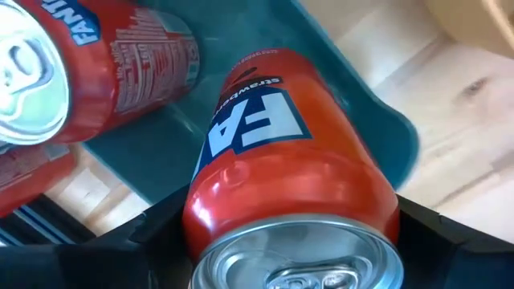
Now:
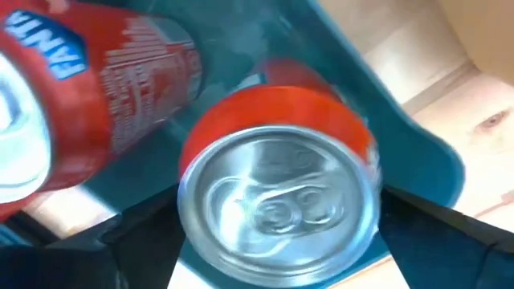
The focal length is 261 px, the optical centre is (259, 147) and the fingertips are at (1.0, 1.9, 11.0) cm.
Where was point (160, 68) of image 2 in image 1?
[160, 50]
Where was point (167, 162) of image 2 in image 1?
[166, 140]
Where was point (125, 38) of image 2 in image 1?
[132, 21]
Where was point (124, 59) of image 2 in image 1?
[129, 37]
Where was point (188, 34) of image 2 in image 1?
[188, 27]
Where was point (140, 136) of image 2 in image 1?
[141, 105]
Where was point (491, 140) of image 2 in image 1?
[474, 108]
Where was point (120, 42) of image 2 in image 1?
[128, 24]
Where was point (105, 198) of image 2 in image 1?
[109, 161]
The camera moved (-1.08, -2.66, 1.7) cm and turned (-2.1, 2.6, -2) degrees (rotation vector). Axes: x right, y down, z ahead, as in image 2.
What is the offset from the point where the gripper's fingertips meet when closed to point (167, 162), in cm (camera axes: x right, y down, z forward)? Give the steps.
Same point in image 1: (166, 140)
Lens distortion: small
With the camera's turn undone = (166, 140) rotated by (2.1, -2.6, 2) degrees = (153, 127)
Disparity in y = 127 − 162 = -35 px
Pixels from centre = 127 − 147 = -20 px
Depth = (focal length × move down − pixels from centre × move ahead) ÷ disparity = (261 × (-2.66) − (-20) × 1.7) ÷ (-35) = (-694.26 − (-34)) ÷ (-35) = -660.26 ÷ (-35) = 18.9 cm
Right of the camera = (x − centre x) × depth ÷ focal length = (167 − 259) × 18.9 ÷ 261 = -6.7 cm
Down from the camera = (y − centre y) × depth ÷ focal length = (162 − 147) × 18.9 ÷ 261 = 1.1 cm
Offset = (right, down, depth) − fingertips = (-6.7, 1.1, 18.9) − (1.0, 1.9, 11.0) = (-7.7, -0.8, 7.9) cm
Between the fingers? no
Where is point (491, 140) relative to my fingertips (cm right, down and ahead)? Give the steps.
Same point in image 1: (474, 108)
Lens distortion: small
With the camera's turn undone = (474, 108) rotated by (2.1, -2.6, 2) degrees = (457, 107)
Disparity in x = 457 − 491 = -34 px
Pixels from centre = 457 − 259 = 198 px
Depth = (focal length × move right − pixels from centre × move ahead) ÷ disparity = (261 × (-1.08) − 198 × 1.7) ÷ (-34) = (-281.88 − 336.6) ÷ (-34) = -618.48 ÷ (-34) = 18.2 cm
Right of the camera ≈ 16.5 cm
Down from the camera ≈ -0.5 cm
Offset = (right, down, depth) − fingertips = (16.5, -0.5, 18.2) − (1.0, 1.9, 11.0) = (15.5, -2.4, 7.2) cm
Between the fingers? no
